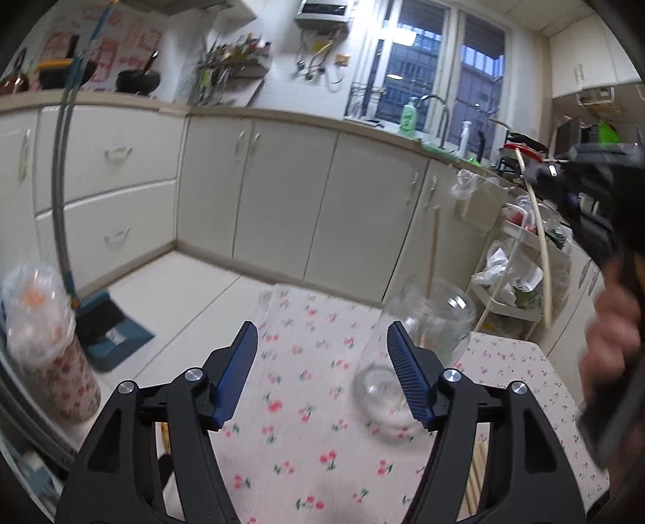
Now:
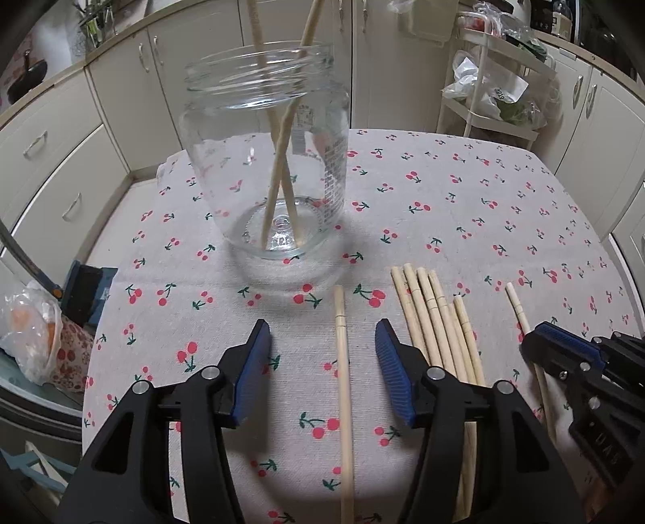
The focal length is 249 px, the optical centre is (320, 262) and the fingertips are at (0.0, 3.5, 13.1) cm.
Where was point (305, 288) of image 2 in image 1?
[404, 429]
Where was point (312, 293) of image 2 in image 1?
[408, 433]
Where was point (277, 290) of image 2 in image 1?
[388, 428]
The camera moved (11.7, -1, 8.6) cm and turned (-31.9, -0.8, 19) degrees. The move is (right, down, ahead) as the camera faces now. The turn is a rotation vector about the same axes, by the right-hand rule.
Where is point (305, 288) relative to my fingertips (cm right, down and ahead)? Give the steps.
Same point in image 1: (404, 429)
Lens distortion: too large to triangulate
Estimated depth ~ 14.2 cm
Right of the camera = (x - centre x) * depth / focal length = (305 - 320) * 14.2 / 249 = -0.9 cm
Down from the camera = (y - centre y) * depth / focal length = (288 - 262) * 14.2 / 249 = 1.5 cm
Offset = (right, down, depth) - fingertips = (-0.9, 1.5, 14.2) - (0.0, 3.5, 13.1) = (-0.9, -2.0, 1.1) cm
Is that point where the fingertips would close? no
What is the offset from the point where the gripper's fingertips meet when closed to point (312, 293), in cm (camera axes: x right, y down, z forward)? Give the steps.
Same point in image 1: (408, 433)
Lens distortion: too large to triangulate
Estimated depth ~ 14.0 cm
Right of the camera = (x - centre x) * depth / focal length = (312 - 320) * 14.0 / 249 = -0.4 cm
Down from the camera = (y - centre y) * depth / focal length = (293 - 262) * 14.0 / 249 = 1.7 cm
Offset = (right, down, depth) - fingertips = (-0.4, 1.7, 14.0) - (0.0, 3.5, 13.1) = (-0.4, -1.8, 0.9) cm
Is that point where the fingertips would close? maybe
